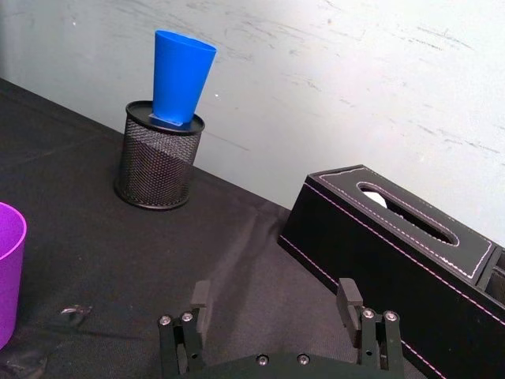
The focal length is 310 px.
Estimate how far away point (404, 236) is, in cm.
27.2
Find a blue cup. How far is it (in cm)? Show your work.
Position in the image: (183, 58)
Edge pixels: (153, 71), (202, 87)
Size in pixels = √((202 − 153)² + (87 − 71)²) = 52 px
Actual size ≈ 5.1 cm
Distance = focal length × actual size / size in pixels = 310 × 5.1 / 52 = 30.4 cm
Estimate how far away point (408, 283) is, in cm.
26.8
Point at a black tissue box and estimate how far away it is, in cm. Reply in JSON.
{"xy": [418, 264], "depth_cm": 25.9}
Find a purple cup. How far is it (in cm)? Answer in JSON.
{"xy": [13, 224], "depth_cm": 17.4}
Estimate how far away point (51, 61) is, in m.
0.82
